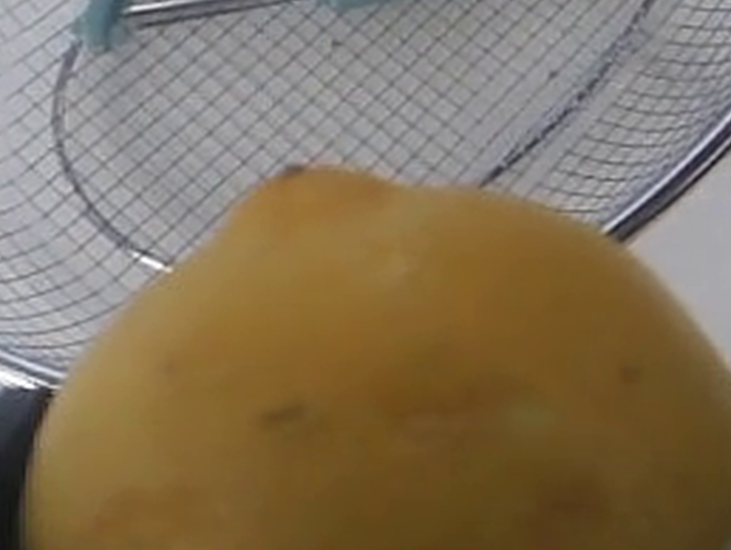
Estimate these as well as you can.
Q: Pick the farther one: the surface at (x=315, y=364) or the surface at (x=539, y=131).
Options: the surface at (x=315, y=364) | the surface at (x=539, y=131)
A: the surface at (x=539, y=131)
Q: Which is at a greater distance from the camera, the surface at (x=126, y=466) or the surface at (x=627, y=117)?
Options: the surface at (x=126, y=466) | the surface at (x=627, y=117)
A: the surface at (x=627, y=117)
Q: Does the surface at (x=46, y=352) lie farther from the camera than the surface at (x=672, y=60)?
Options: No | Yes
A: No
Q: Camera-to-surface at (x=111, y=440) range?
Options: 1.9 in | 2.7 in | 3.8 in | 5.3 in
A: 3.8 in
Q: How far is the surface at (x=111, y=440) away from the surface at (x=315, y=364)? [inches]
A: 0.6 in
